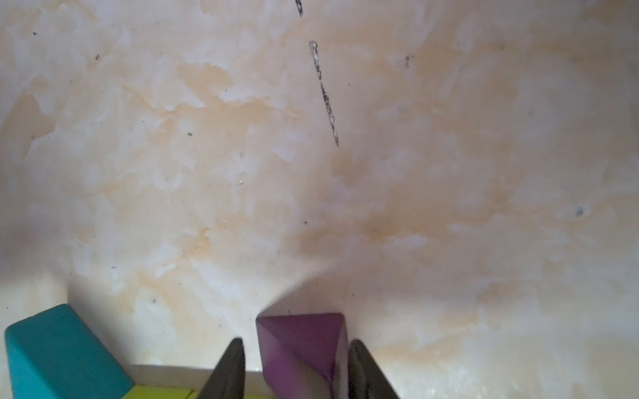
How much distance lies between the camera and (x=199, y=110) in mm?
130

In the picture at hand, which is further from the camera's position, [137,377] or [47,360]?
[137,377]

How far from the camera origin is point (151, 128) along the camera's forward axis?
0.134 meters

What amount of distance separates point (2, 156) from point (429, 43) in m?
0.232

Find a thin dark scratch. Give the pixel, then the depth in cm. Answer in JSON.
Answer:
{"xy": [325, 96], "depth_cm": 12.2}

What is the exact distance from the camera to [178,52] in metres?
0.130

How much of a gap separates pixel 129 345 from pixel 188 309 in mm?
42

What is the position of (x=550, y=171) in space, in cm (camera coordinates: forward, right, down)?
(11.4, 8.3, -0.9)

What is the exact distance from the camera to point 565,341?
4.59 inches

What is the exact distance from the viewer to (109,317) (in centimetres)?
14.4

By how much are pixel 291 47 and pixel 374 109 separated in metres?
0.044

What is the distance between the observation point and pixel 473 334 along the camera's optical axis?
0.120 meters

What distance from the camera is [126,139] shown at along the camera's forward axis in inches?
5.36

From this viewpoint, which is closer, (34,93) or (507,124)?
(507,124)

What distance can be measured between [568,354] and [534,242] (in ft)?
0.133

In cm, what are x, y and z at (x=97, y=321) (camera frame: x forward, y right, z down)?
(14.5, -12.2, 6.2)

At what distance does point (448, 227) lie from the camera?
11.9 cm
